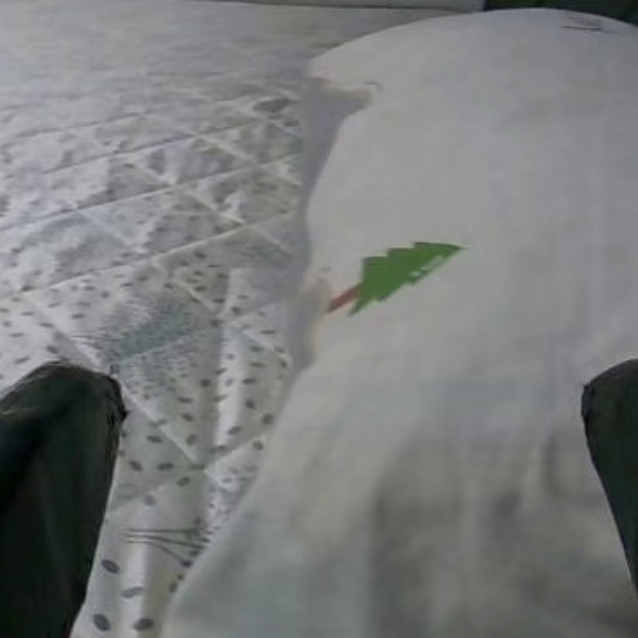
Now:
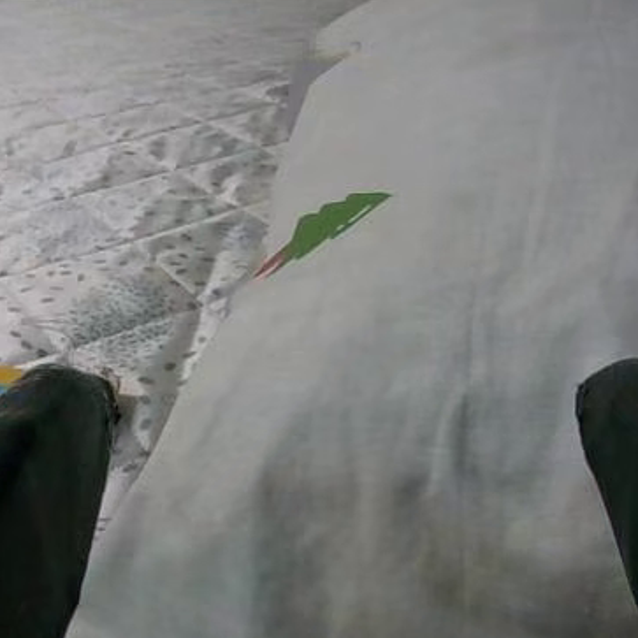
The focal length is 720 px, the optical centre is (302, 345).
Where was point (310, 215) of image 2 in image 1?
[375, 257]
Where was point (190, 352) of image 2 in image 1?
[221, 368]
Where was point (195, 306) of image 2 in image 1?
[217, 323]
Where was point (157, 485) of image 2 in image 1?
[269, 503]
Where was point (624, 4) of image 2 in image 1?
[635, 76]
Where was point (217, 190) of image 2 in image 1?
[220, 207]
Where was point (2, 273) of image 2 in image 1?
[26, 287]
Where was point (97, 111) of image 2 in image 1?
[88, 120]
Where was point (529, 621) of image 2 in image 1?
[605, 615]
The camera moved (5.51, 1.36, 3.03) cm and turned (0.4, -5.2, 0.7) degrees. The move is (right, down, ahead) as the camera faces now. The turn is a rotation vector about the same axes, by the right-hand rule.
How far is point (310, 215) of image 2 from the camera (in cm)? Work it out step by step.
Match in image 1: (375, 257)
Lens distortion: small
Corrected for the turn = (375, 257) rotated by (-0.4, 5.2, -0.7) degrees = (441, 260)
Disparity in x = 441 - 310 = 131 px
Pixels from centre = 441 - 302 = 139 px
Depth = (focal length * move right - pixels from centre * move ahead) / disparity = (720 * 5.51 - 139 * 3.03) / 131 = (3967.2 - 421.17) / 131 = 3546.03 / 131 = 27.1 cm
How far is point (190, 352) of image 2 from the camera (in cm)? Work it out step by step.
Match in image 1: (221, 368)
Lens distortion: small
Corrected for the turn = (221, 368) rotated by (-0.4, 5.2, -0.7) degrees = (287, 373)
Disparity in x = 287 - 190 = 97 px
Pixels from centre = 287 - 302 = -15 px
Depth = (focal length * move right - pixels from centre * move ahead) / disparity = (720 * 5.51 - (-15) * 3.03) / 97 = (3967.2 - (-45.45)) / 97 = 4012.65 / 97 = 41.4 cm
